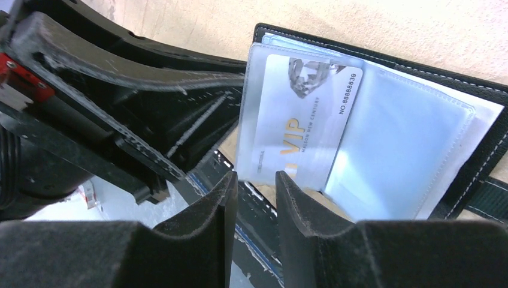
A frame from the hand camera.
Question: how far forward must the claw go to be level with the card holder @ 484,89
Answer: 11mm more.

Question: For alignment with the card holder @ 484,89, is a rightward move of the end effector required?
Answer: Yes

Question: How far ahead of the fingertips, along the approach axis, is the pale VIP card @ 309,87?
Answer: Still 38mm.

